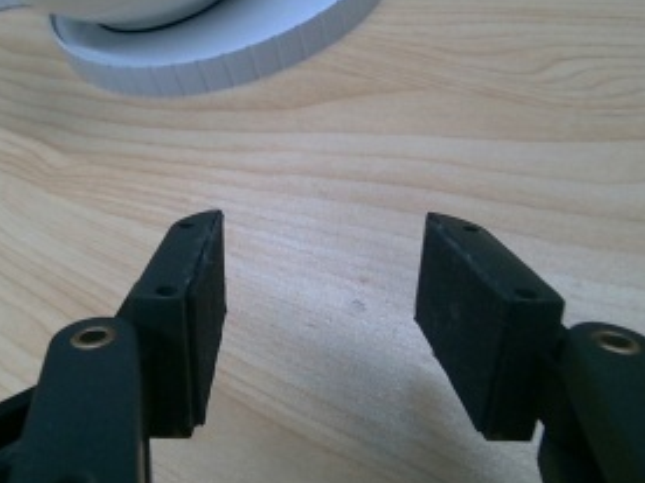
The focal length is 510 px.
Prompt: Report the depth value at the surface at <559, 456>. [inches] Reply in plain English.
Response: The estimated depth of the surface at <559, 456> from the camera is 2.8 in.

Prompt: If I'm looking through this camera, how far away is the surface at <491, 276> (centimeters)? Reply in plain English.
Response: The estimated depth of the surface at <491, 276> from the camera is 8.0 cm.

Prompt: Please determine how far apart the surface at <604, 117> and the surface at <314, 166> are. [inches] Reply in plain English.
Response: distance from the surface at <604, 117> to the surface at <314, 166> is roughly 3.6 in

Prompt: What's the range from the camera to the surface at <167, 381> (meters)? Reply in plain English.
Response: From the lens, the surface at <167, 381> is about 0.075 m away.

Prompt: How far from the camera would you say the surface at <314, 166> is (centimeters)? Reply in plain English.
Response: The distance between the lens and the surface at <314, 166> is 16.8 cm.

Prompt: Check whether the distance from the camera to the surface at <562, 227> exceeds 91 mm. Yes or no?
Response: Yes

